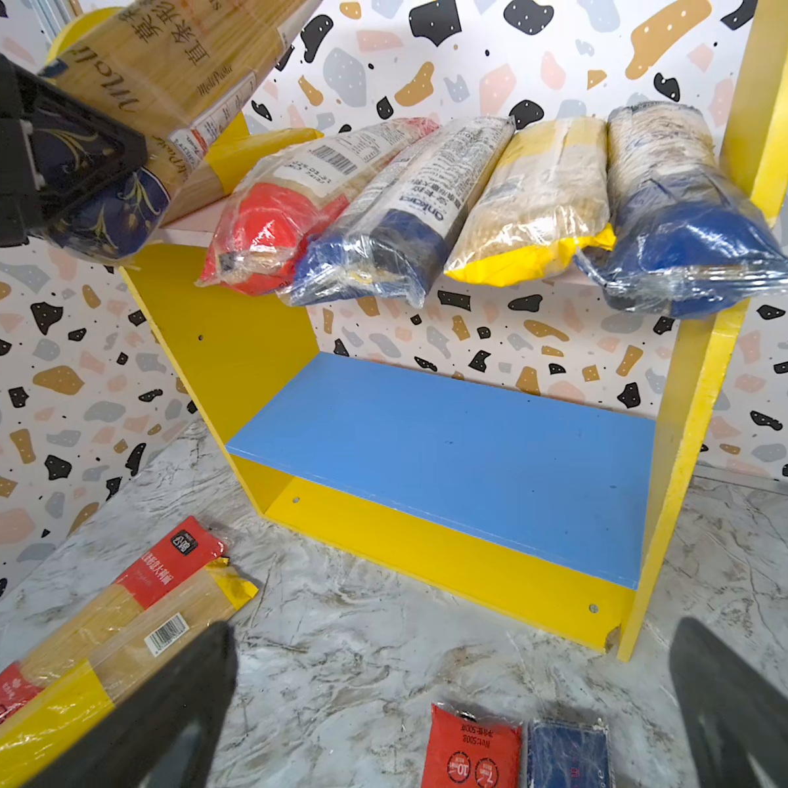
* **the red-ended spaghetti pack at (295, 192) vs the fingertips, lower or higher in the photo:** Higher.
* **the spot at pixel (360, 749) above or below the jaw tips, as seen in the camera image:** Below.
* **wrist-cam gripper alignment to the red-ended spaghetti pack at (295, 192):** 9.0 centimeters to the left, 6.8 centimeters up.
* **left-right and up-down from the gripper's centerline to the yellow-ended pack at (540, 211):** 4.3 centimeters to the right, 6.4 centimeters up.
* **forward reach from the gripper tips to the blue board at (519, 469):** 33.1 centimeters.
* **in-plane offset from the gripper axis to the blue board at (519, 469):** 7.4 centimeters to the right, 20.1 centimeters down.
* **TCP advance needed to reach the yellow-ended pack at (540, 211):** 15.5 centimeters.
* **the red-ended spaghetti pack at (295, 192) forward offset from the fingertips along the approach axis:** 21.9 centimeters.
